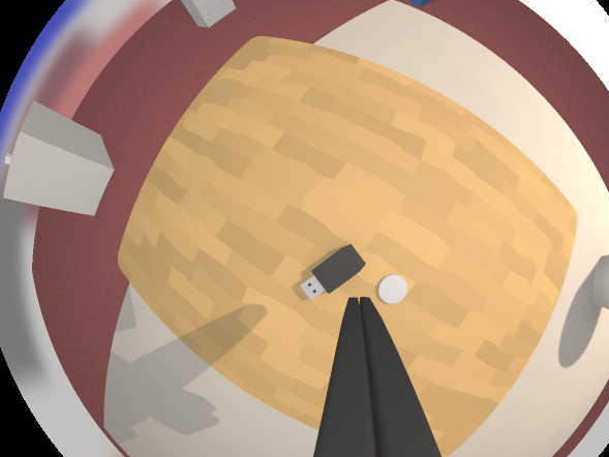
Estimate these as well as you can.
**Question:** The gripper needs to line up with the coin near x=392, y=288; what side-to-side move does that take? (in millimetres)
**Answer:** The lateral shift required before the jaws line up with the coin near x=392, y=288 is 27 millimetres to the right.

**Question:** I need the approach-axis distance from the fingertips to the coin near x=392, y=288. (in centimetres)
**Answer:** Along where the gripper points, the separation between its tips and the coin near x=392, y=288 is 4.0 centimetres.

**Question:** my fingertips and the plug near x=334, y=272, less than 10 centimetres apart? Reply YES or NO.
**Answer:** YES

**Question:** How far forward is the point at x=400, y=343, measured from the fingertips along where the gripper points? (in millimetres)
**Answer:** The remaining forward travel before the fingers are even with the point at x=400, y=343 is 22 millimetres.

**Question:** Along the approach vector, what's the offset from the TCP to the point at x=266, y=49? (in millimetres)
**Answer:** Counting only the direction the gripper points, the point at x=266, y=49 is ahead of the jaw tips by 154 millimetres.

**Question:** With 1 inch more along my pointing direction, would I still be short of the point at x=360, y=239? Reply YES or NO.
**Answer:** YES

